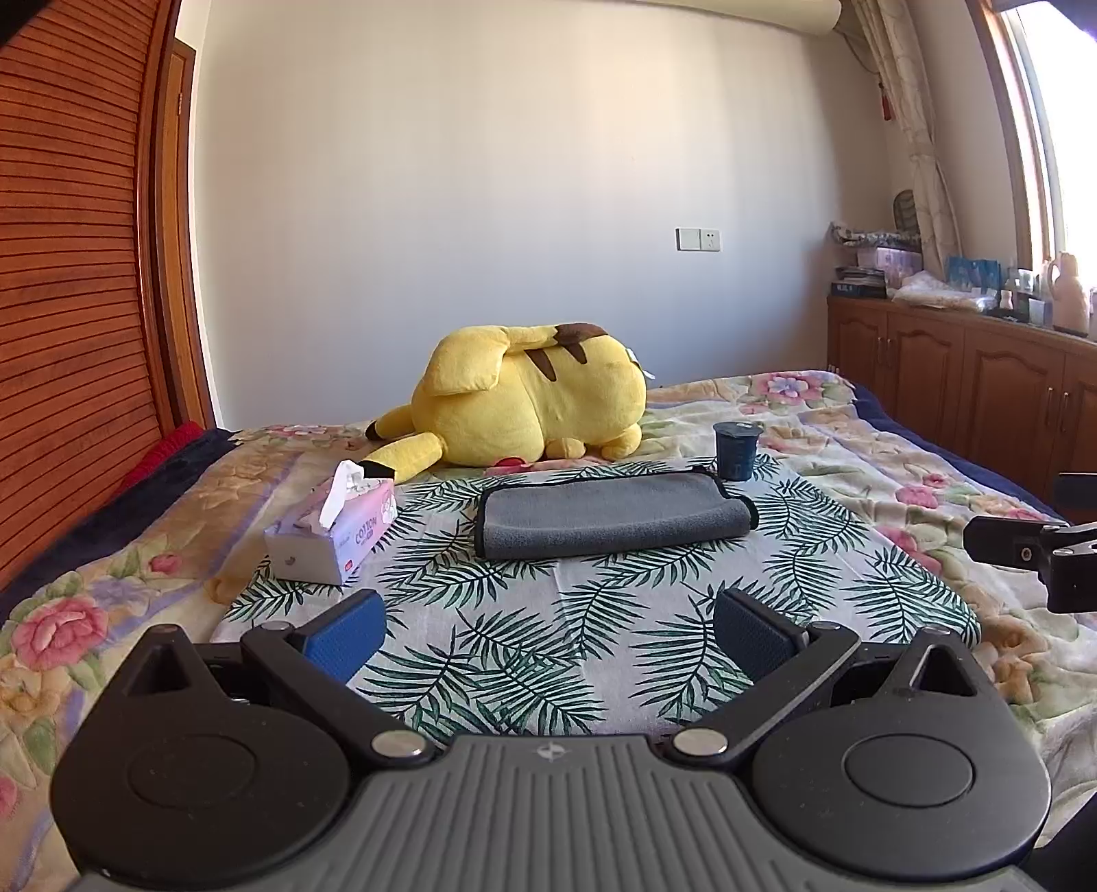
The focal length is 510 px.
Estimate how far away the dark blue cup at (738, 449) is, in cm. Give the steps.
Physical size ≈ 7.9 cm
Edge pixels: (738, 421), (738, 480)
Size in the image = 480 − 421 = 59 px
Distance = focal length × physical size / size in the image = 510 × 7.9 / 59 = 68.3 cm
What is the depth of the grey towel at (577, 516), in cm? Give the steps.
Physical size ≈ 28.3 cm
Edge pixels: (476, 525), (751, 503)
Size in the image = √((751 − 476)² + (525 − 503)²) = 276 px
Distance = focal length × physical size / size in the image = 510 × 28.3 / 276 = 52.3 cm
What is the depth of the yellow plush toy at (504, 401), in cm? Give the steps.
Physical size ≈ 21.2 cm
Edge pixels: (497, 327), (510, 457)
Size in the image = √((510 − 497)² + (457 − 327)²) = 131 px
Distance = focal length × physical size / size in the image = 510 × 21.2 / 131 = 82.5 cm
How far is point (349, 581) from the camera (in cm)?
46.4
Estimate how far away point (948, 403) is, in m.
1.20
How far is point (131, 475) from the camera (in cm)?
63.0
